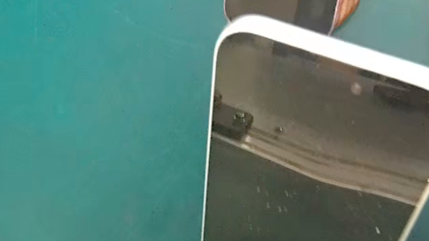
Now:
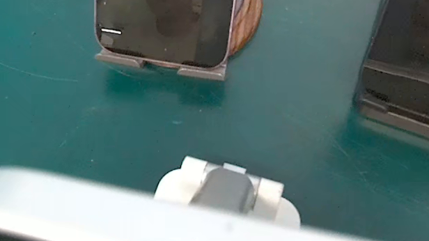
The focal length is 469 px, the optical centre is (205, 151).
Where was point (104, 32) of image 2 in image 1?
[232, 9]
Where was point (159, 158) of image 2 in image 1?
hidden
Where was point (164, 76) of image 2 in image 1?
hidden
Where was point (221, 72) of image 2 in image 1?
hidden
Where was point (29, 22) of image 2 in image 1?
out of view
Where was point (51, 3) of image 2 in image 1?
out of view
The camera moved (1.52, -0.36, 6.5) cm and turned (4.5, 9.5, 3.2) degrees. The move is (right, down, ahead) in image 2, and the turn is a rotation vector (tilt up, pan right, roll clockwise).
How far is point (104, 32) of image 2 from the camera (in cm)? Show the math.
Match in image 1: (232, 9)
Lens distortion: small, but non-square pixels can throw off triangulation
Depth by eye ≈ 24.5 cm
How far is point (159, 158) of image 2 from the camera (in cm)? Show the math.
Match in image 1: hidden, so can't triangulate
Depth by eye ≈ 23.7 cm
